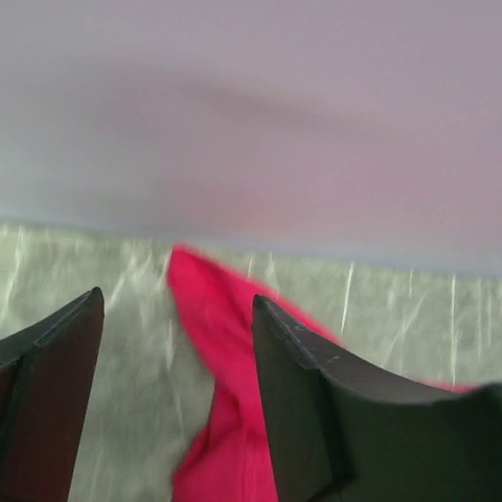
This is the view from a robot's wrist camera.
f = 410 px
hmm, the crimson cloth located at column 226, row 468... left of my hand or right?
Right for the crimson cloth located at column 226, row 468.
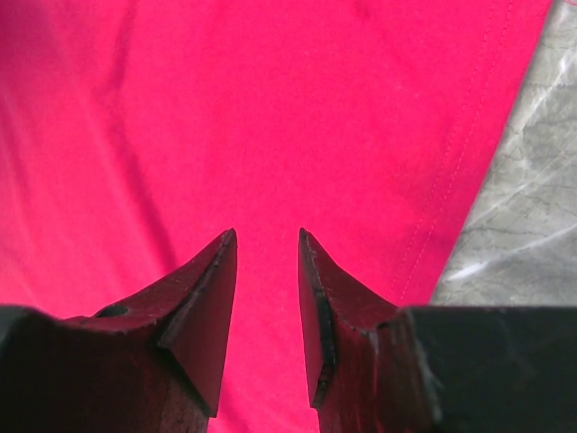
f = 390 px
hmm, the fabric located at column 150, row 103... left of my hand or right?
Left for the fabric located at column 150, row 103.
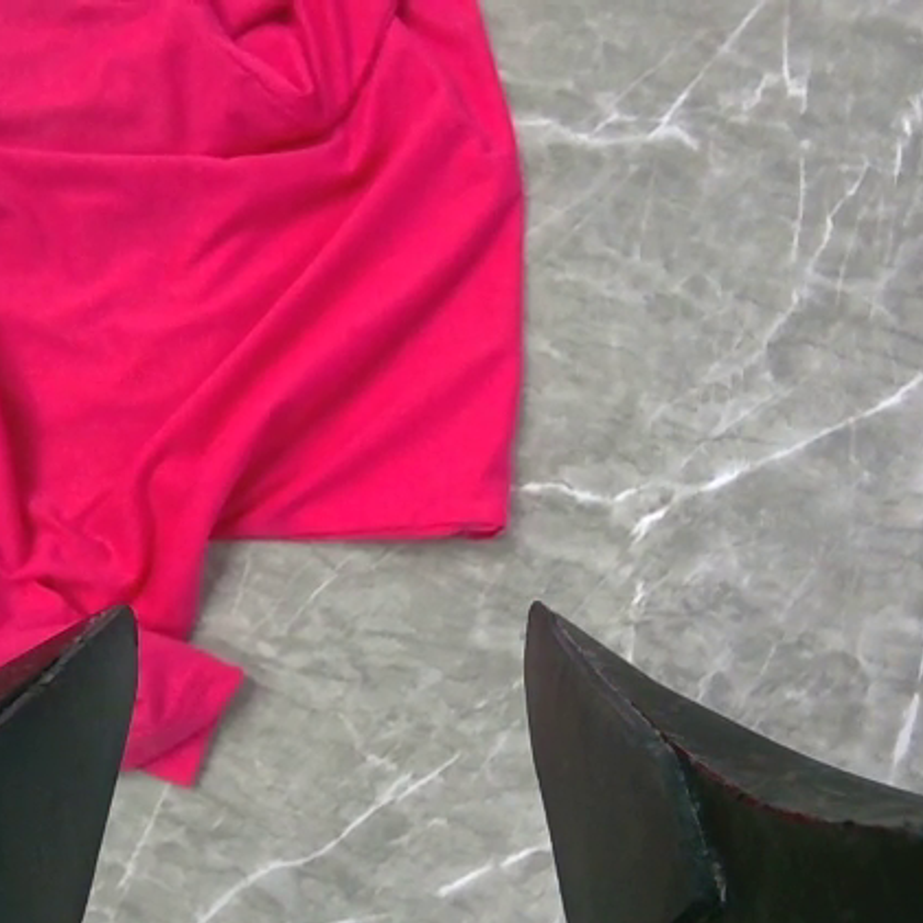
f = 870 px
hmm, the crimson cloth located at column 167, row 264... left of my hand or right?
Left for the crimson cloth located at column 167, row 264.
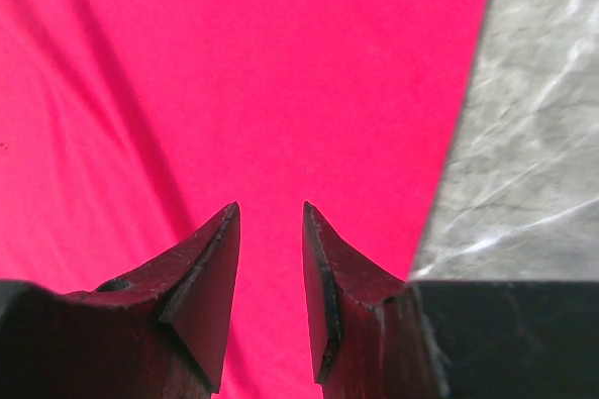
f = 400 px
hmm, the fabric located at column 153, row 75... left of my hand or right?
Left for the fabric located at column 153, row 75.
